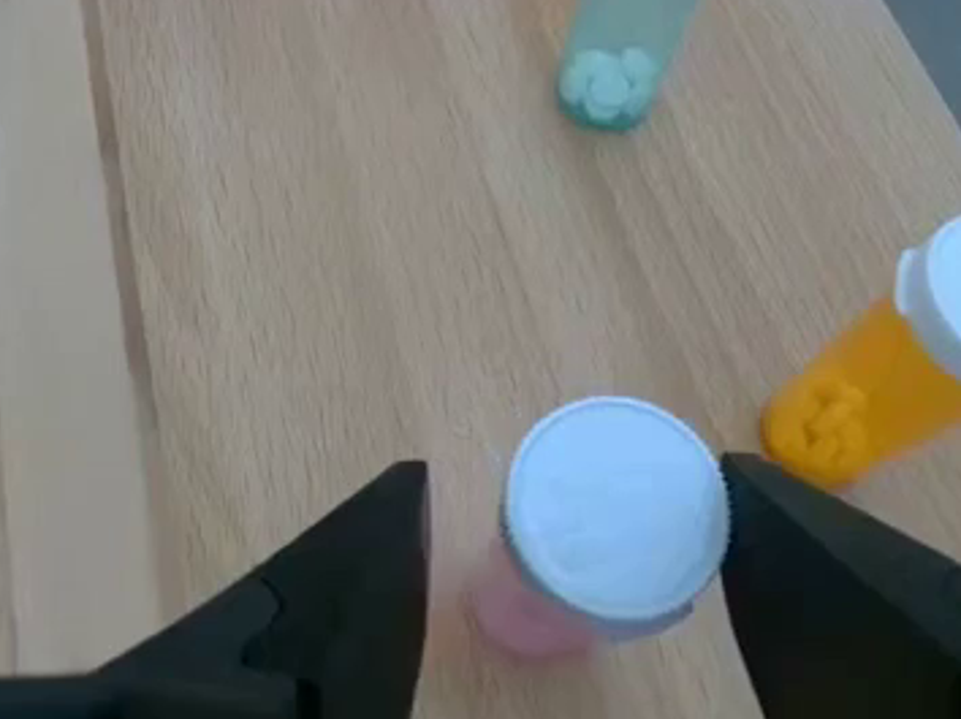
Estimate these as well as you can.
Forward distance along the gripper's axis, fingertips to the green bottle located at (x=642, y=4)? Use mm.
84 millimetres.
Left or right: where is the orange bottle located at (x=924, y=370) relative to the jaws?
Right.
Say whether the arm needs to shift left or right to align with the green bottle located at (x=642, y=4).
Right.
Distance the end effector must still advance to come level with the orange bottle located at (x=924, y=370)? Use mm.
22 millimetres.
